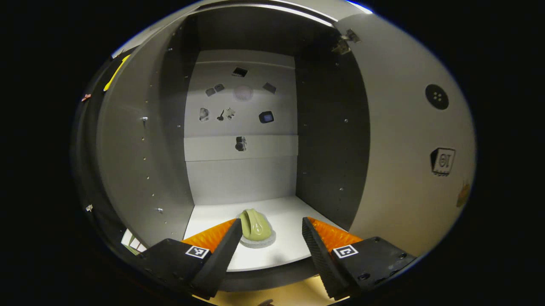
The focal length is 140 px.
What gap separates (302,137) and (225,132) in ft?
0.755

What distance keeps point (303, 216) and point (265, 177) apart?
0.585 feet

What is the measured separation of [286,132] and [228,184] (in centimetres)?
25.4

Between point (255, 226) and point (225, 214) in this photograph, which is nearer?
point (255, 226)

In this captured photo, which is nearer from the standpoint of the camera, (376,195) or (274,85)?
(376,195)

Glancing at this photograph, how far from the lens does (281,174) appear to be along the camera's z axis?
0.431 m

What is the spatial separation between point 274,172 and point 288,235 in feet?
0.741

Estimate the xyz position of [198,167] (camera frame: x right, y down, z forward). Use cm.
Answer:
(-20.7, 4.2, 35.1)

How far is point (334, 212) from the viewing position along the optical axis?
272 mm

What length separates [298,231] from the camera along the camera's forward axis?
256 mm

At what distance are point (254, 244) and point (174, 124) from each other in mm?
343

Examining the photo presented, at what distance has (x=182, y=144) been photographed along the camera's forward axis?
0.317 m

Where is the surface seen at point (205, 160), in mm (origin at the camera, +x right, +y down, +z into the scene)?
(-185, 21, 356)

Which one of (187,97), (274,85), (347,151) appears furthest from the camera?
(274,85)

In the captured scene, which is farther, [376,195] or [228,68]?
[228,68]

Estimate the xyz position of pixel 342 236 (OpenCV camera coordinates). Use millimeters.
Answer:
(62, 81, 86)

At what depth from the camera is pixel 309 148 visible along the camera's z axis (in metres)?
0.377

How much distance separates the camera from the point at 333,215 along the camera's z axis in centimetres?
27.3

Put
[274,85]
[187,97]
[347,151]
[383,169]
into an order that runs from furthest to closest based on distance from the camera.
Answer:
[274,85]
[187,97]
[347,151]
[383,169]

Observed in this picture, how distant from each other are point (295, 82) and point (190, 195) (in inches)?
21.14

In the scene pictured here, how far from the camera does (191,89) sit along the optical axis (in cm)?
31.3

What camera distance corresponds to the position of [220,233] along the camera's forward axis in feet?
0.336

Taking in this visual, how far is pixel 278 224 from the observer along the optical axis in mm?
290
